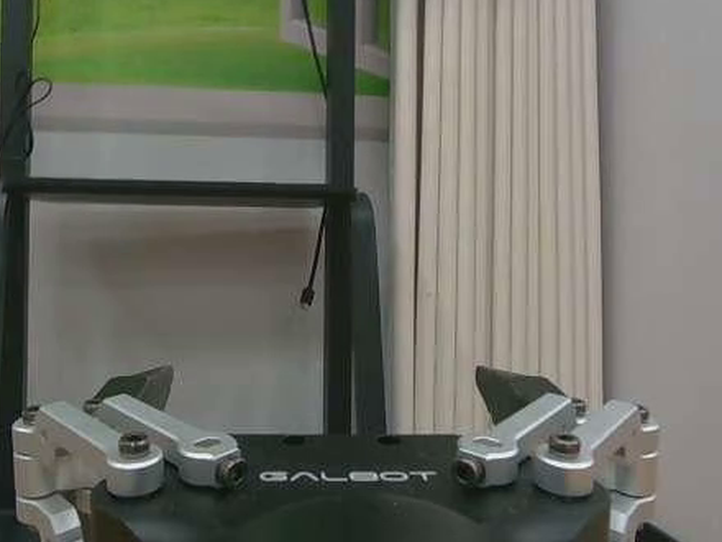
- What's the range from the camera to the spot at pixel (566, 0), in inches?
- about 44.0 inches
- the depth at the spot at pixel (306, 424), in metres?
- about 1.198 metres
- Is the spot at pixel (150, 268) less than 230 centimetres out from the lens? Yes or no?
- yes
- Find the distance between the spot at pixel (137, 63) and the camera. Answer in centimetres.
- about 107.4 centimetres
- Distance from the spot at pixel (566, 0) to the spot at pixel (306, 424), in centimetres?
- about 88.0 centimetres
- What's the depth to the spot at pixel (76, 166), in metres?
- about 1.048 metres
